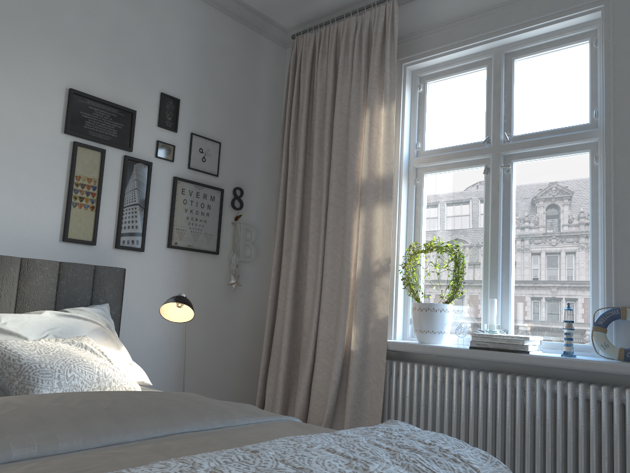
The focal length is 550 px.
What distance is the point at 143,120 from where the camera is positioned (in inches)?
119

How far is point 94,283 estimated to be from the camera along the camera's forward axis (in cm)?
261

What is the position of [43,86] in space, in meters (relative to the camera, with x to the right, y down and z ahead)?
(-1.30, -0.77, 2.63)

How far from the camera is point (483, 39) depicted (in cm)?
289

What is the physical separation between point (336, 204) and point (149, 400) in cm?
179

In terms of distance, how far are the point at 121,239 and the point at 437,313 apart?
170 cm

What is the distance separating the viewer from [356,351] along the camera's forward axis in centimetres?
287

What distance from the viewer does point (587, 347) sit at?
2.48m

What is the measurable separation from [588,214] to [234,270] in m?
2.02

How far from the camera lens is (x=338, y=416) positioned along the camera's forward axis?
2927 millimetres

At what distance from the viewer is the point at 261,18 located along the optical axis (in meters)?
3.63

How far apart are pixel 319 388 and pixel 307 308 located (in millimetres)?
447

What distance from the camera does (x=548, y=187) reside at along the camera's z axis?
271 cm

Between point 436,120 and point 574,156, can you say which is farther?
point 436,120

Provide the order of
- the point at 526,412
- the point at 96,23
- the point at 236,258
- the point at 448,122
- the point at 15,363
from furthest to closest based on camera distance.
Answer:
the point at 236,258 > the point at 448,122 > the point at 96,23 > the point at 526,412 > the point at 15,363

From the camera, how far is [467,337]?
2.87 metres

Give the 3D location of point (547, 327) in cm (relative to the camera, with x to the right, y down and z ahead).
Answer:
(112, 39, 263)

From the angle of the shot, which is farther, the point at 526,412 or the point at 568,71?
the point at 568,71

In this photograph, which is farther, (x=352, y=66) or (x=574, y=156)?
(x=352, y=66)

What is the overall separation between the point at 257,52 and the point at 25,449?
3111 millimetres

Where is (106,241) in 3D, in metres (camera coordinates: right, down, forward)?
(-1.09, -0.03, 2.84)

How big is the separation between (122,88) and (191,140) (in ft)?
1.59

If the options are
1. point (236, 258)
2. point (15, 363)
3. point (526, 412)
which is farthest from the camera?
point (236, 258)
